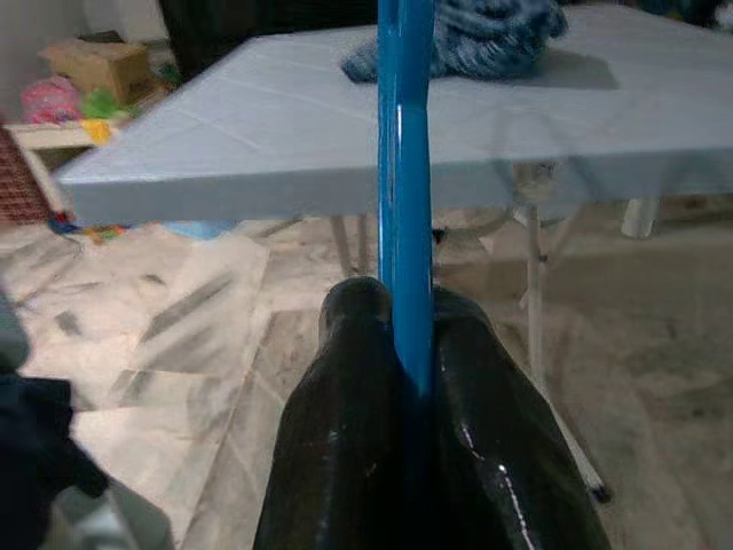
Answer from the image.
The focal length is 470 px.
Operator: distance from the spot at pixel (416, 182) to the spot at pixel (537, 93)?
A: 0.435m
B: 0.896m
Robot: A
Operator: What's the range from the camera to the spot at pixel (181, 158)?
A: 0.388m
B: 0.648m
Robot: A
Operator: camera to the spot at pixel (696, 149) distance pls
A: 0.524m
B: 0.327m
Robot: B
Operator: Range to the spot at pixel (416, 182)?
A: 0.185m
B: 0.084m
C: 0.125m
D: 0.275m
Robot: B
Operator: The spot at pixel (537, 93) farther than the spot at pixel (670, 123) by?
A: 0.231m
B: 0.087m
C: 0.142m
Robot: B
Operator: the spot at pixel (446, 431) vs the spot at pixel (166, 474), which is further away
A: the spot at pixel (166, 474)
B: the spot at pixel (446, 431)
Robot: A
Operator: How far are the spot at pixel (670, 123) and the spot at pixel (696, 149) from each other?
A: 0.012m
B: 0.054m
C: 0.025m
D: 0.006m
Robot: B
